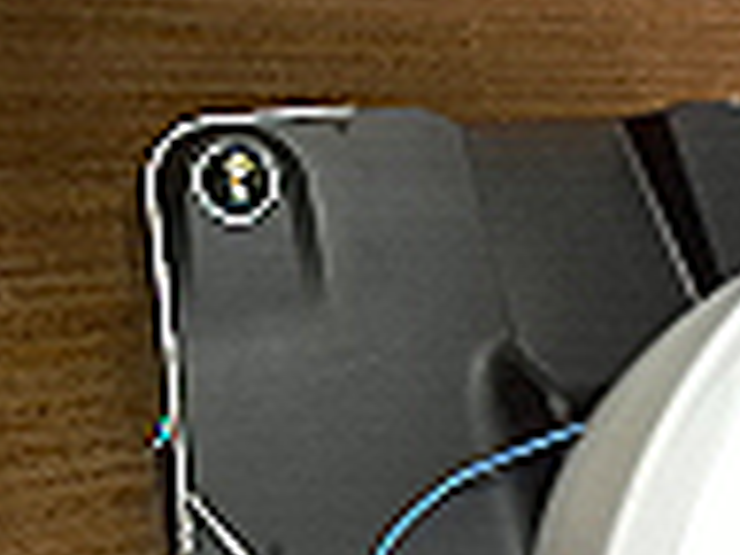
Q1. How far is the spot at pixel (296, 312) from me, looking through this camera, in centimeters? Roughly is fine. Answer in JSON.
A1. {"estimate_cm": 46}

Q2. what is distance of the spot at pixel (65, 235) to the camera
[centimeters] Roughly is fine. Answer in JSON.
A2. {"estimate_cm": 71}

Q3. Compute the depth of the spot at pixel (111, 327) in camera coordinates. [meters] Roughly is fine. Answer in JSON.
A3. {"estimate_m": 0.70}

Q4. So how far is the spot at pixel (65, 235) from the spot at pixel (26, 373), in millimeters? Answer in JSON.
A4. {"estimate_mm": 139}

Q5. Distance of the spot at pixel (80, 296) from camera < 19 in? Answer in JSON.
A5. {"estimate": false}

